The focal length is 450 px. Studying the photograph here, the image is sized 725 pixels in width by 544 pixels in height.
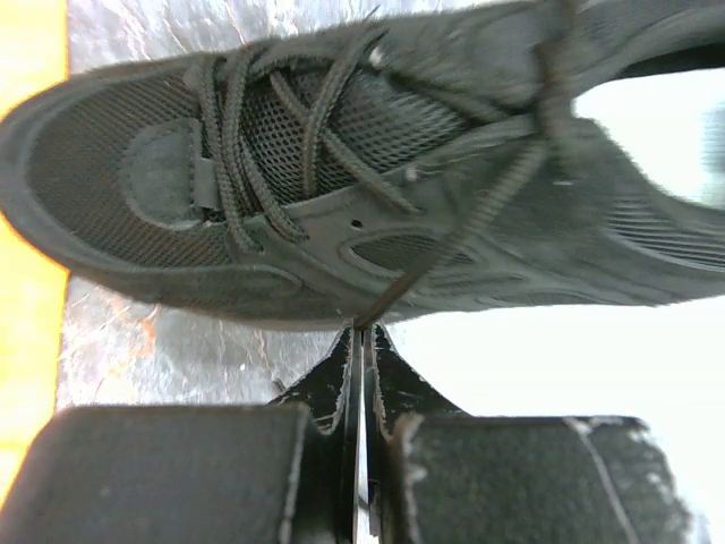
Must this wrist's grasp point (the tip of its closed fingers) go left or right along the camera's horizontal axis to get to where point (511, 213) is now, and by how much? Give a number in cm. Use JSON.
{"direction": "right", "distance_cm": 3.2}

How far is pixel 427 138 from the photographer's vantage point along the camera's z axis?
90 millimetres

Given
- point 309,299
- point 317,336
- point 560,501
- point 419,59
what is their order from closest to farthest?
point 560,501 < point 419,59 < point 309,299 < point 317,336

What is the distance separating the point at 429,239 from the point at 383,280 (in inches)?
0.91

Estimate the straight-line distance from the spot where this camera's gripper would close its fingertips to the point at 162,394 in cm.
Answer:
11.0

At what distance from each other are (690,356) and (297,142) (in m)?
0.20

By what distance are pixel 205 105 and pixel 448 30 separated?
5.9 cm

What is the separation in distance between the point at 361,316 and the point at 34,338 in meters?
0.15

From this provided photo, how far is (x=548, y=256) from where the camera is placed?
105 millimetres

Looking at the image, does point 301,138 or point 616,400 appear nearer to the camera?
point 301,138

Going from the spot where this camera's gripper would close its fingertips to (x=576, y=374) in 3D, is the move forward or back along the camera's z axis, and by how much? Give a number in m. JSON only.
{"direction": "forward", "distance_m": 0.047}

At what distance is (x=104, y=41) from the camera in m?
0.19

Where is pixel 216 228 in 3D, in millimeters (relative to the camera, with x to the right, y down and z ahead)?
(-40, -12, 117)

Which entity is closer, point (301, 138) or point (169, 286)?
point (301, 138)

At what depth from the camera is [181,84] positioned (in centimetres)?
11.7

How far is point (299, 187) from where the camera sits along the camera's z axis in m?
0.10

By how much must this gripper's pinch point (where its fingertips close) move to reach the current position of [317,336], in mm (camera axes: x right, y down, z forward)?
(-21, 9, 47)

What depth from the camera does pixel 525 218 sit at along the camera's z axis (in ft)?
0.31

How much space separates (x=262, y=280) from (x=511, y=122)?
0.263 ft

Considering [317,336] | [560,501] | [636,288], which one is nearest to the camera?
[560,501]

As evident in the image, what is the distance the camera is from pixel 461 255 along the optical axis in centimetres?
10.9

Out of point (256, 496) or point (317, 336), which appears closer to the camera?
point (256, 496)

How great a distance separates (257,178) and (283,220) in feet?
0.04

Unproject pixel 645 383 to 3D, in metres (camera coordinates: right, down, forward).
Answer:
(0.123, 0.049, 0.197)

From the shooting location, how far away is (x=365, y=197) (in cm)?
9.9

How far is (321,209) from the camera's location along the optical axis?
104mm

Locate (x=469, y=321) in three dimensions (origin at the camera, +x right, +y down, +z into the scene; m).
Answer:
(0.044, 0.021, 0.195)
